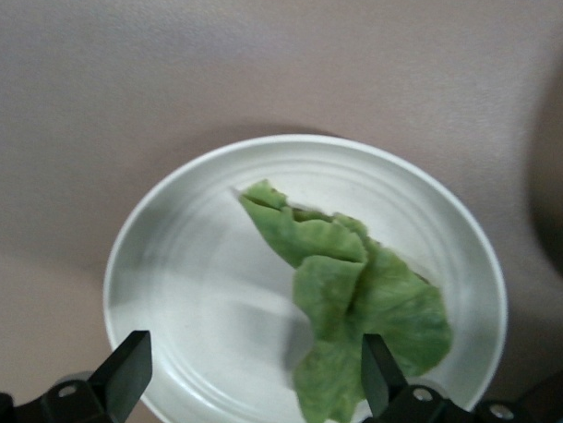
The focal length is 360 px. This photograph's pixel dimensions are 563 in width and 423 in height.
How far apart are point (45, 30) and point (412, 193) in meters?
0.187

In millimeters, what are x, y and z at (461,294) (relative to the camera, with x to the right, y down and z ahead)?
(89, 41, 177)

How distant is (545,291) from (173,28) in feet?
0.742

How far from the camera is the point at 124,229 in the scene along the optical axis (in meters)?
0.165

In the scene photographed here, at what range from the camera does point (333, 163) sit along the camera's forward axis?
163 millimetres

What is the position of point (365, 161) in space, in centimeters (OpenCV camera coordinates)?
(3.7, -2.2, 15.7)

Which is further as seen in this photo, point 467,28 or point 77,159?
point 77,159

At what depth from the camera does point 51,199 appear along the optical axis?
0.635ft

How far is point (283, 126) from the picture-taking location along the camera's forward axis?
0.172 meters

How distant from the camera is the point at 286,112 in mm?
169

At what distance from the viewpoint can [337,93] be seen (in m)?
0.165

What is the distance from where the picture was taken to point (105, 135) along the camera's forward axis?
0.180 metres

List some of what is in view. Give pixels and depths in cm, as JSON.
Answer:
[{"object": "beige plate", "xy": [185, 267], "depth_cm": 19.2}, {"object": "lettuce", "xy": [351, 304], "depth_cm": 17.6}]

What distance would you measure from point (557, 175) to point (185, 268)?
18.9cm

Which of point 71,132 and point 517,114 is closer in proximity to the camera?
point 517,114

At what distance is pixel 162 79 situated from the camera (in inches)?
6.67

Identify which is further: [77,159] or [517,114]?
[77,159]
